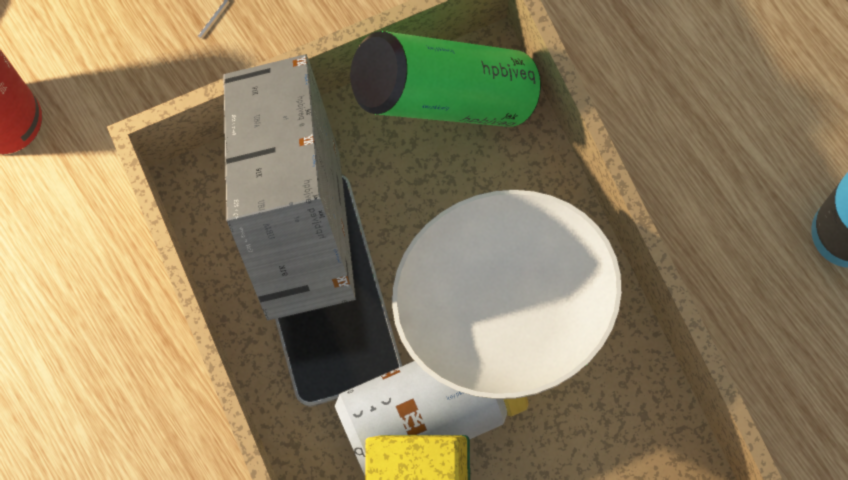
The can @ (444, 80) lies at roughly 100.3 cm from the camera.
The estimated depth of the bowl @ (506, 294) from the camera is 101.7 cm.
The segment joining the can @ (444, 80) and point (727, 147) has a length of 22.7 cm.
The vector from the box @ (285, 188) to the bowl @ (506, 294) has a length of 17.1 cm.
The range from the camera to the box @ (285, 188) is 93.9 cm.
